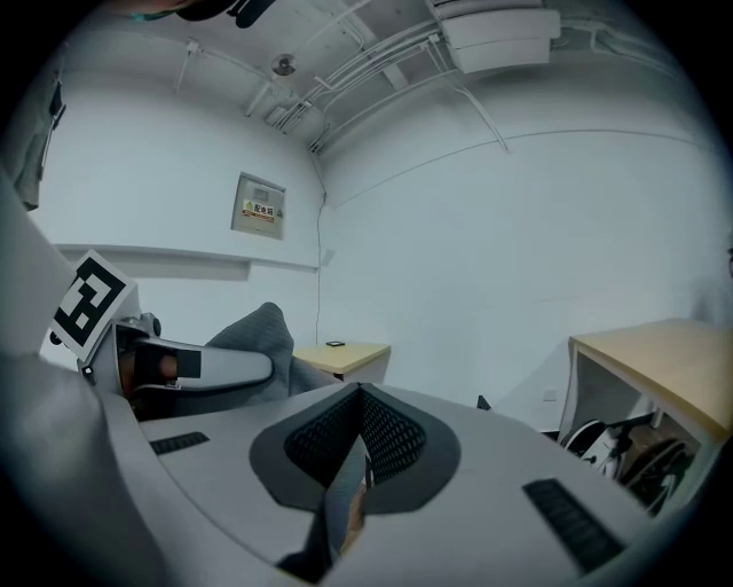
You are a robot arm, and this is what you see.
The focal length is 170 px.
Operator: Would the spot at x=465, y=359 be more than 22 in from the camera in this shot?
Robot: Yes
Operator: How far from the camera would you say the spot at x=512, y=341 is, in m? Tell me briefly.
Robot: The spot at x=512, y=341 is at a depth of 0.790 m.
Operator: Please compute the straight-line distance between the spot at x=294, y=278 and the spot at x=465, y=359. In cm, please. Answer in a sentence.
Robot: In the real scene, the spot at x=294, y=278 and the spot at x=465, y=359 are separated by 134.4 cm, point to point.
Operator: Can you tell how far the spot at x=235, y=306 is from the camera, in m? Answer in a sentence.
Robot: The estimated depth of the spot at x=235, y=306 from the camera is 1.013 m.
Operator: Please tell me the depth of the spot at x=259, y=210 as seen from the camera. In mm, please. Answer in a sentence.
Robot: The estimated depth of the spot at x=259, y=210 from the camera is 1104 mm.
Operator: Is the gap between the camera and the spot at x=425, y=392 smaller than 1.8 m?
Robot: Yes
